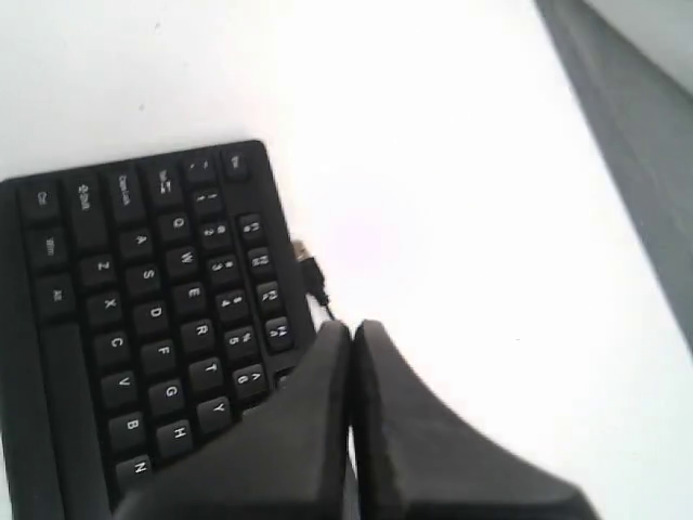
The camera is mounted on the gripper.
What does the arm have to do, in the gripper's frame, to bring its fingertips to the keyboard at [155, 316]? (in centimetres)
9.1 centimetres left, 5.1 centimetres down, 12.7 centimetres forward.
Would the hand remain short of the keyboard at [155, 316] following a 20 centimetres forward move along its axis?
No.
